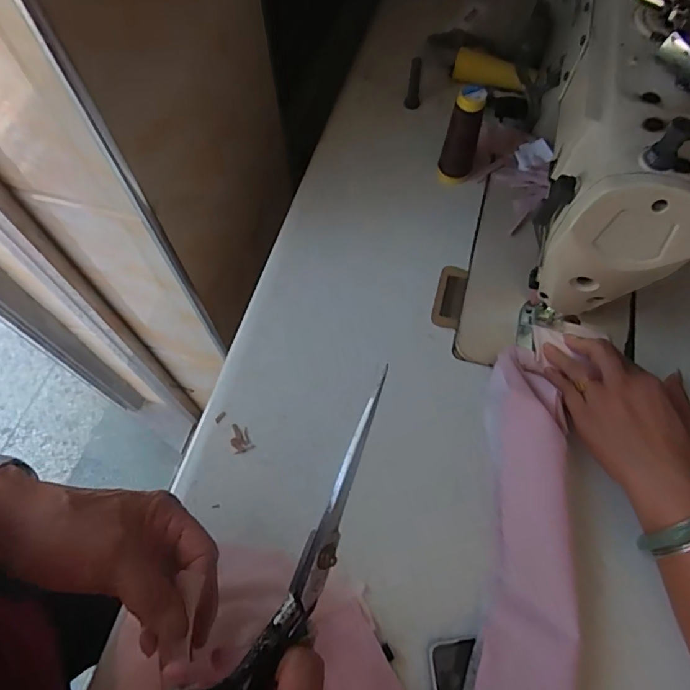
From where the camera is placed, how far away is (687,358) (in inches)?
19.37

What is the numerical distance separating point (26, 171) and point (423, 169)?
0.439 metres

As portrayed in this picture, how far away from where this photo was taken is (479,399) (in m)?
0.475

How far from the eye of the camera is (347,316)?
53.4 centimetres

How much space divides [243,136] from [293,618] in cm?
63.6

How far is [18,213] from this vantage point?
570mm

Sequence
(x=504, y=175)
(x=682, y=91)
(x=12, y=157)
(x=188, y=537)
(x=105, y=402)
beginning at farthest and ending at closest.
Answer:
1. (x=105, y=402)
2. (x=504, y=175)
3. (x=12, y=157)
4. (x=682, y=91)
5. (x=188, y=537)

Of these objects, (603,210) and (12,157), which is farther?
(12,157)

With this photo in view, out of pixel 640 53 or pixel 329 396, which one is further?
pixel 329 396

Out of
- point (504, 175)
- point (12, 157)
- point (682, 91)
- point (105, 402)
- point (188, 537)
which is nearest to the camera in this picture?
point (188, 537)

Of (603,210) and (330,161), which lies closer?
(603,210)

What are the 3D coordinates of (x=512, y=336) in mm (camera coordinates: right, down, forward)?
(174, -9, 508)

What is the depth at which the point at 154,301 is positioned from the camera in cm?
69.3

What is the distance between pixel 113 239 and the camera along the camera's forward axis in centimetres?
57.0

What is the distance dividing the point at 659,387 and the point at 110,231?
576 millimetres

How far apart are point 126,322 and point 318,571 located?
2.062ft

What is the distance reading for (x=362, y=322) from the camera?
1.740 ft

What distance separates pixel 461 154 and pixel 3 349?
131.7 cm

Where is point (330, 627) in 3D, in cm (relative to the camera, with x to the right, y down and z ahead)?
(-1.2, 22.6, 39.3)

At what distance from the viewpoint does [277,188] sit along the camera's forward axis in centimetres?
87.4

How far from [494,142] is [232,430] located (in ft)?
1.552

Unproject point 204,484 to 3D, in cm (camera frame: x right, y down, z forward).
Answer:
(-12.9, 12.7, 44.8)

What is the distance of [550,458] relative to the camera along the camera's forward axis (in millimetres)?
432
